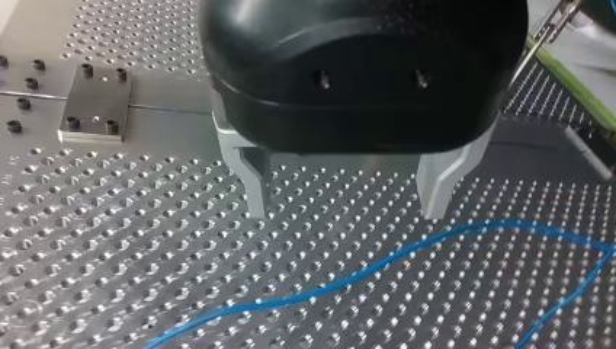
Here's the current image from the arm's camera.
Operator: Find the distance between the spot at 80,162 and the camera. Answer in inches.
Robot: Estimated at 14.0 in.
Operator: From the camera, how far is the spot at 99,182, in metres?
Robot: About 0.347 m.
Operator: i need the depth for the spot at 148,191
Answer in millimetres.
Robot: Somewhere near 352 mm.
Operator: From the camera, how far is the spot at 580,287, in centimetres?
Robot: 40.9 cm from the camera.
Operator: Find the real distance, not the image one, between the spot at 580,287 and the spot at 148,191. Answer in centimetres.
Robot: roughly 39.2 cm
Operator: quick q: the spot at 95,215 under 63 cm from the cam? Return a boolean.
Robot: true
